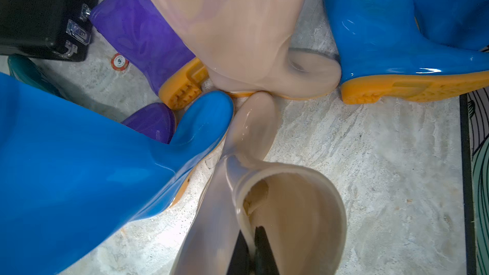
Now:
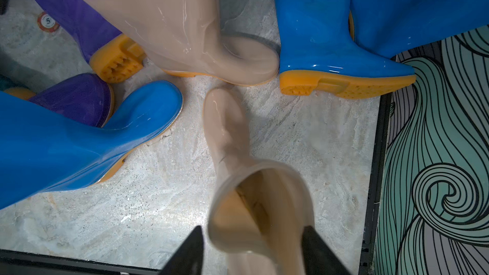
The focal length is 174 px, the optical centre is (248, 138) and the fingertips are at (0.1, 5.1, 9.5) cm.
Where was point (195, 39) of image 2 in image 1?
[268, 56]
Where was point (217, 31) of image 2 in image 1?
[287, 46]
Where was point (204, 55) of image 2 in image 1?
[271, 71]
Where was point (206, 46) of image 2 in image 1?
[275, 62]
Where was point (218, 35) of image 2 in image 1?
[287, 50]
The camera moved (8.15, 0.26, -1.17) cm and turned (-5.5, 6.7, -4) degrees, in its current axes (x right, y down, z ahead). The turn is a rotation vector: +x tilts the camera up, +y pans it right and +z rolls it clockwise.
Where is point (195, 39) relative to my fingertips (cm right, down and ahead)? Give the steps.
Same point in image 1: (268, 56)
Lens distortion: small
Without the rotation = (268, 56) rotated by (5.5, -6.7, 4) degrees = (255, 36)
Shift in x = 255 − 195 = 60 px
Pixels from centre = 255 − 248 = 7 px
Depth = (focal length × move right − pixels from centre × move ahead) / shift = (174 × 8.15 − 7 × (-1.17)) / 60 = (1418.1 − (-8.19)) / 60 = 1426.29 / 60 = 23.8 cm
Right of the camera ≈ -7.4 cm
Down from the camera ≈ -12.7 cm
Offset = (right, down, depth) − fingertips = (-7.4, -12.7, 23.8) − (0.1, 5.1, 9.5) = (-7.5, -17.8, 14.3) cm
If I closed now, would that point be between the fingertips? no
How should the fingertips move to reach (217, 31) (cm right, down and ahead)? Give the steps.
Same point in image 1: (287, 46)
Lens distortion: small
Without the rotation = (287, 46) rotated by (5.5, -6.7, 4) degrees = (275, 28)
Shift in x = 275 − 217 = 58 px
Pixels from centre = 275 − 248 = 27 px
Depth = (focal length × move right − pixels from centre × move ahead) / shift = (174 × 8.15 − 27 × (-1.17)) / 58 = (1418.1 − (-31.59)) / 58 = 1449.69 / 58 = 25.0 cm
Right of the camera ≈ -4.6 cm
Down from the camera ≈ -14.3 cm
Offset = (right, down, depth) − fingertips = (-4.6, -14.3, 25.0) − (0.1, 5.1, 9.5) = (-4.7, -19.4, 15.5) cm
If I closed now, would that point be between the fingertips? no
